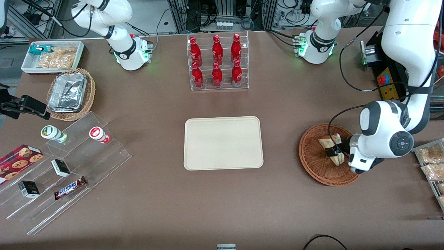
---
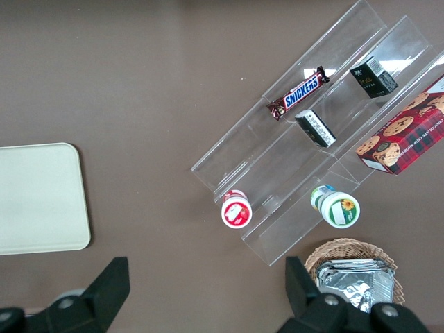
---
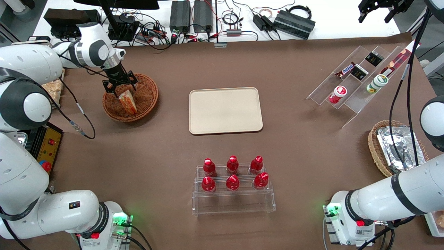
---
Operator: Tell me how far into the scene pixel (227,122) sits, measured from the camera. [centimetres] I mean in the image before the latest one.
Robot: 62 centimeters
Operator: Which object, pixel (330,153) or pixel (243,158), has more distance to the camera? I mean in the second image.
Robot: pixel (243,158)
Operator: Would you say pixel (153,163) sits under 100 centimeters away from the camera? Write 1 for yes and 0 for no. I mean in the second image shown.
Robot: 1
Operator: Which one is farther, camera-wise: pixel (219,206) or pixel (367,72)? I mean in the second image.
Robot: pixel (219,206)
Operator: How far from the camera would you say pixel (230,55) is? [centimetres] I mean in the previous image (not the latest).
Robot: 60 centimeters
